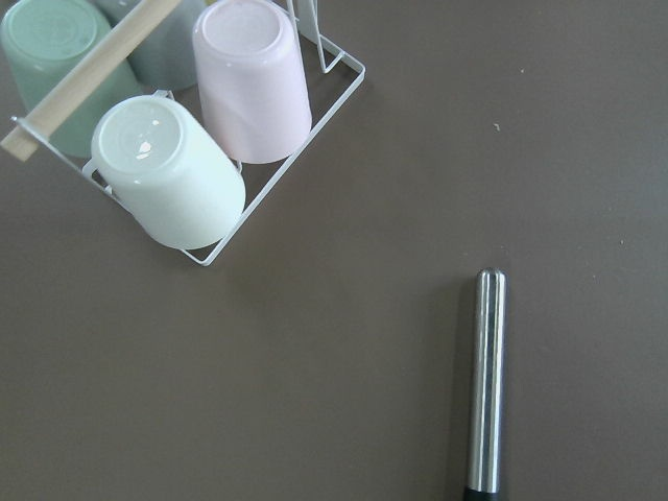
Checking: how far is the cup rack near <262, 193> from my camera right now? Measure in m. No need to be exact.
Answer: About 0.42 m from the camera.
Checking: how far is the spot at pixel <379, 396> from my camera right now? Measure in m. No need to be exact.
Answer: About 0.39 m from the camera.
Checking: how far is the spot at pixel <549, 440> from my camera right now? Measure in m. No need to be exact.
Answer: About 0.39 m from the camera.
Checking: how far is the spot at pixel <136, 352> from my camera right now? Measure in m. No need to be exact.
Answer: About 0.39 m from the camera.
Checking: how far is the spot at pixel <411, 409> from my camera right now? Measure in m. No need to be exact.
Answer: About 0.39 m from the camera.
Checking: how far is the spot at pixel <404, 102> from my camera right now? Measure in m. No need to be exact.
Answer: About 0.44 m from the camera.
